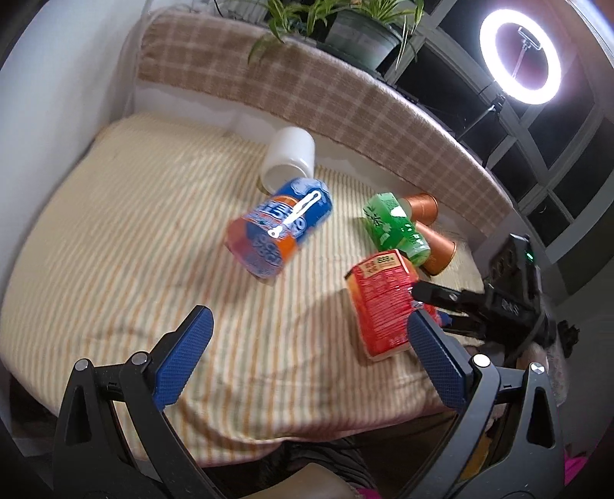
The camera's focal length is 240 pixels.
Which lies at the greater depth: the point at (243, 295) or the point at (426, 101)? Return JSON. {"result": "point at (426, 101)"}
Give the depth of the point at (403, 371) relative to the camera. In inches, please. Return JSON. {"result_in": 9.4}
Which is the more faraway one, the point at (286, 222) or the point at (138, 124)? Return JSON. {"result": "point at (138, 124)"}
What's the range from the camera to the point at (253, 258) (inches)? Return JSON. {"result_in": 8.8}
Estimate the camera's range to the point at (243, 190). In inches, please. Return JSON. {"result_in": 11.9}
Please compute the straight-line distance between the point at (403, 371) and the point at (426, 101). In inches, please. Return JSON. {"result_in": 49.9}
